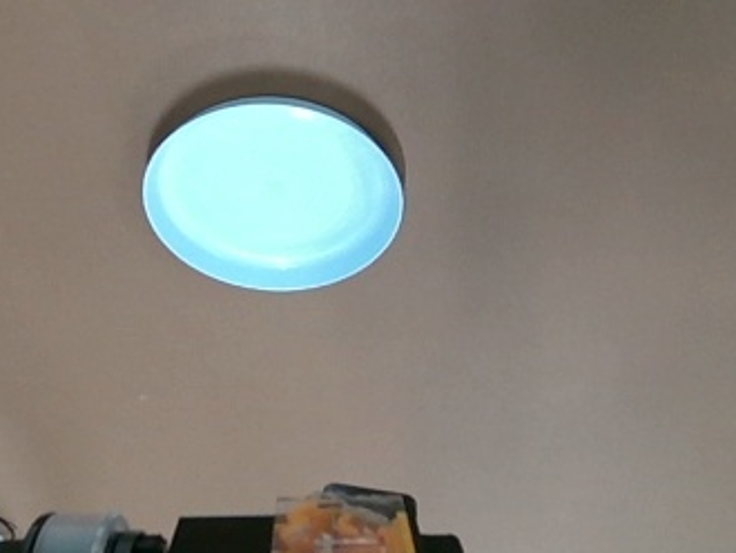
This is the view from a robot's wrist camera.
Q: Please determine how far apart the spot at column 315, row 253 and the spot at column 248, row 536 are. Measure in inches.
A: approx. 21.6 in
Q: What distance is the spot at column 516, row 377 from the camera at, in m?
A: approx. 0.830 m
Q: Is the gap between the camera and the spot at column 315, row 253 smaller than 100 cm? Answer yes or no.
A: yes
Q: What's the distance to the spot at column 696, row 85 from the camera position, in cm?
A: approx. 57.7 cm
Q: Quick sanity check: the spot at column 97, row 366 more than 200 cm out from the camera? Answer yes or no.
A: no
